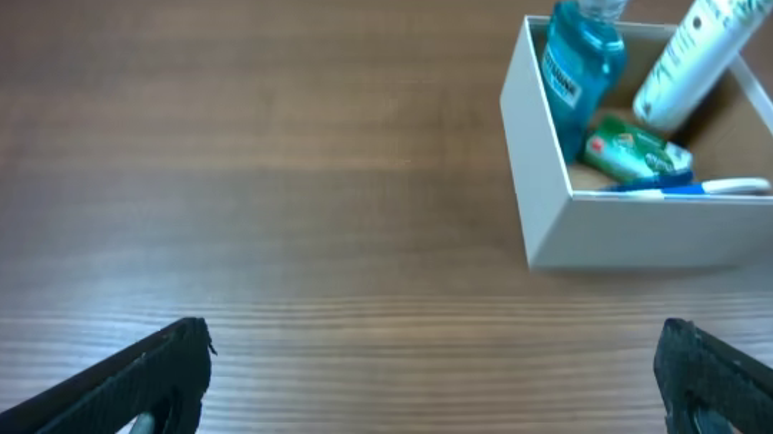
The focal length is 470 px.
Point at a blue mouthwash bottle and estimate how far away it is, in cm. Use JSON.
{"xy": [583, 62], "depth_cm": 33.9}
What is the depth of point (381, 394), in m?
0.301
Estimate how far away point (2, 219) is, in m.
0.345
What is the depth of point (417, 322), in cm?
33.1
